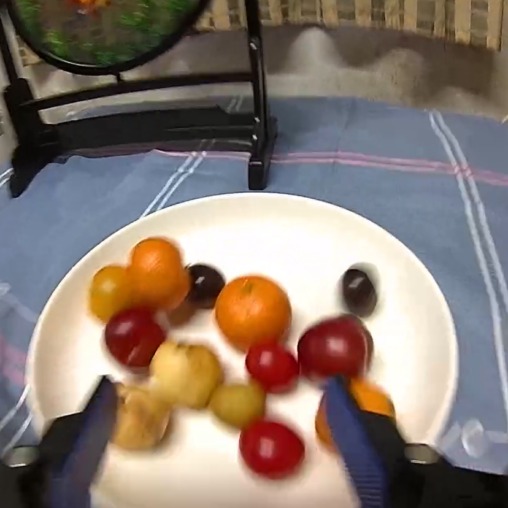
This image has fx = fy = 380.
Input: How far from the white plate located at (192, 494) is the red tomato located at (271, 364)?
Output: Around 78 mm.
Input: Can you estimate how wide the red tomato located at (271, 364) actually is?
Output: Around 29 mm.
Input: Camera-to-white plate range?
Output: Around 165 mm.
